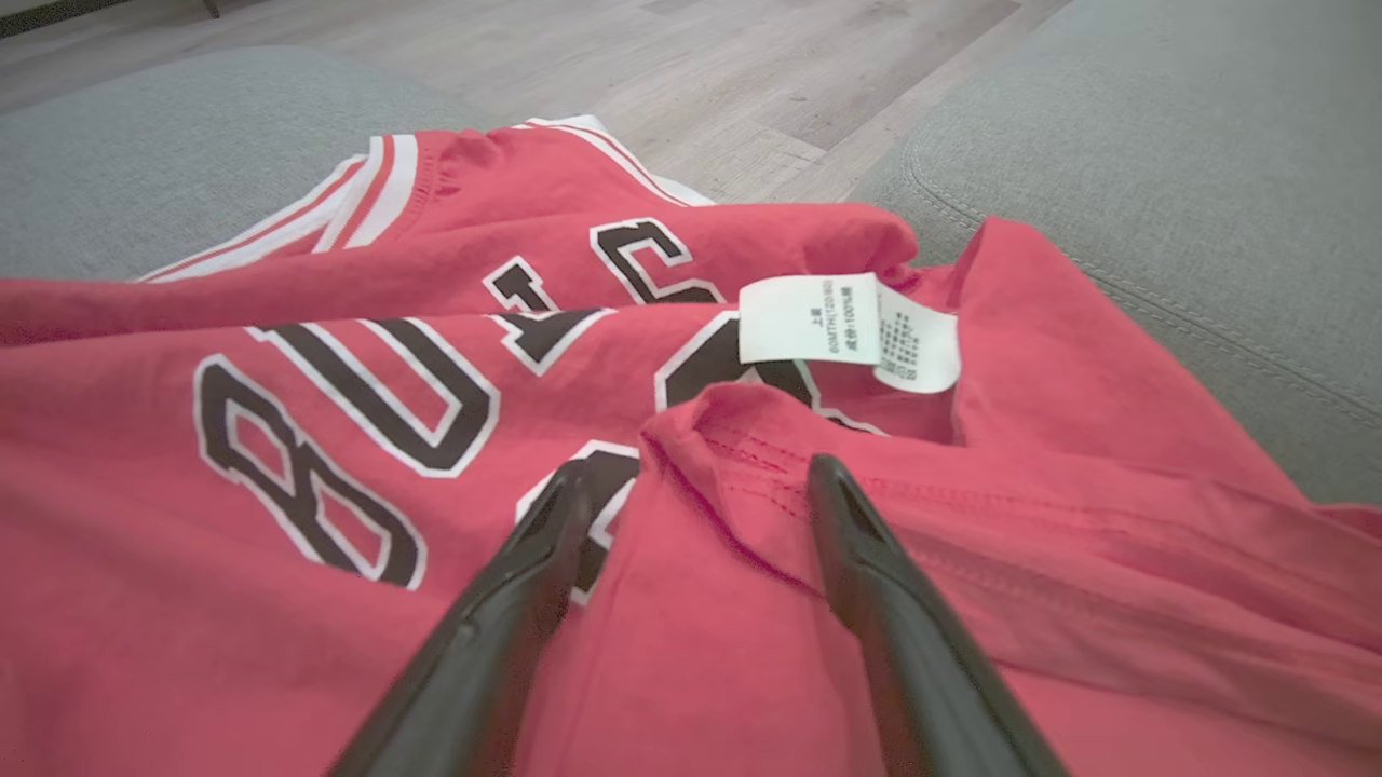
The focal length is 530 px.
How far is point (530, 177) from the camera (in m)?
0.20
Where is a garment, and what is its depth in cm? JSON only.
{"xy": [295, 422], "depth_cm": 10.9}
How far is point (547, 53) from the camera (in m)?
1.15
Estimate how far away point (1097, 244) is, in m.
0.27
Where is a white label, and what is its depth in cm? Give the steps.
Location: (808, 314)
Edge pixels: (741, 318), (878, 318)
Size in the image = 878 - 741 = 137 px
Real size ≈ 3.4 cm
Distance = focal length × real size / size in the image = 530 × 3.4 / 137 = 13.2 cm
